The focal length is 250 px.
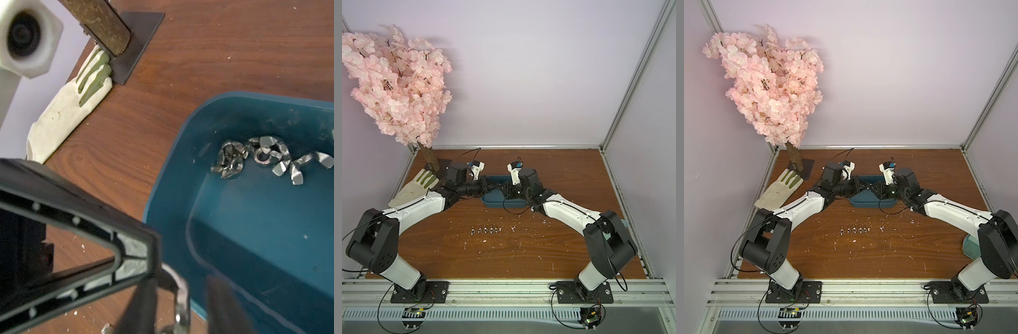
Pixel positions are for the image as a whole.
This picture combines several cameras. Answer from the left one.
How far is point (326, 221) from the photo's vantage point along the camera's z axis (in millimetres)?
208

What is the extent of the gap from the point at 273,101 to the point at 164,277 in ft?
0.527

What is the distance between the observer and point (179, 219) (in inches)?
10.50

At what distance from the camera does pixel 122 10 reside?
1.839 feet

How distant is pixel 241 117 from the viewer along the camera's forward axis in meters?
0.244

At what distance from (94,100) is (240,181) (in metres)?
0.327

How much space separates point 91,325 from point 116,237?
0.270 m

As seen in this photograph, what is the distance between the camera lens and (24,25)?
10.6 cm

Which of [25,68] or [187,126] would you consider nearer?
[25,68]

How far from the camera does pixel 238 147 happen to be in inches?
10.36

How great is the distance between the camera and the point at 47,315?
0.097 metres

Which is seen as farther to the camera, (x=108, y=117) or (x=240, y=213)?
(x=108, y=117)

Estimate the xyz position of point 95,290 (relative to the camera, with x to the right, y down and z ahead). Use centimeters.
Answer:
(-2.7, 4.4, 9.9)

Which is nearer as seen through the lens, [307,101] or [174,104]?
[307,101]

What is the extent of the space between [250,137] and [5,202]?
0.227m

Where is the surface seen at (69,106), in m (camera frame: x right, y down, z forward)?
(-0.201, -0.119, 0.517)

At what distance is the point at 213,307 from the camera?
7.0 cm

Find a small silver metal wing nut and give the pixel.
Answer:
(183, 310)
